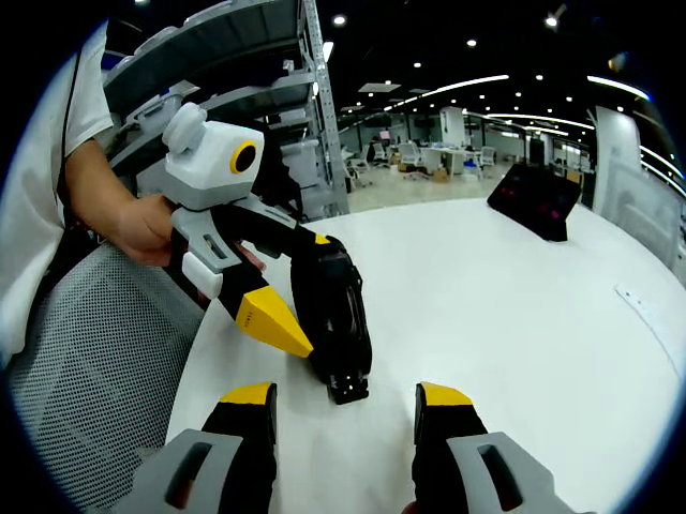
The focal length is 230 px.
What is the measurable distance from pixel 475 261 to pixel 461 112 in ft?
20.186

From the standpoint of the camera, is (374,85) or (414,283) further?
(374,85)

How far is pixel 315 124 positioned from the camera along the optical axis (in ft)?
4.056

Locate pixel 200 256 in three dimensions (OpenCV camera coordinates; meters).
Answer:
(-0.086, -0.009, 0.115)

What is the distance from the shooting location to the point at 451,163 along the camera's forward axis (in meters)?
3.765

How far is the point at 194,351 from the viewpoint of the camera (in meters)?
0.200

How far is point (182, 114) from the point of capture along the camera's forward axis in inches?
3.68

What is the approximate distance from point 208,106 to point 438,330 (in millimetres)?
988

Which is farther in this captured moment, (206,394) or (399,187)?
(399,187)

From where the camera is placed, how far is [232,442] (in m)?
0.052

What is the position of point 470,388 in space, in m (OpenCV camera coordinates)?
(0.093, 0.087, 0.136)

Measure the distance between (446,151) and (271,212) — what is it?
4.644 metres

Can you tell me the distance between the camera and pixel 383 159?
510.7 cm

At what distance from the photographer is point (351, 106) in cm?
480.2

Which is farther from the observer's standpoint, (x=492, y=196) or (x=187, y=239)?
(x=492, y=196)

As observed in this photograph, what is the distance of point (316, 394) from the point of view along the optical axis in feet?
0.507

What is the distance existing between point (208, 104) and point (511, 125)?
655.2 centimetres

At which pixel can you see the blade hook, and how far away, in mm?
[349, 383], 148 mm
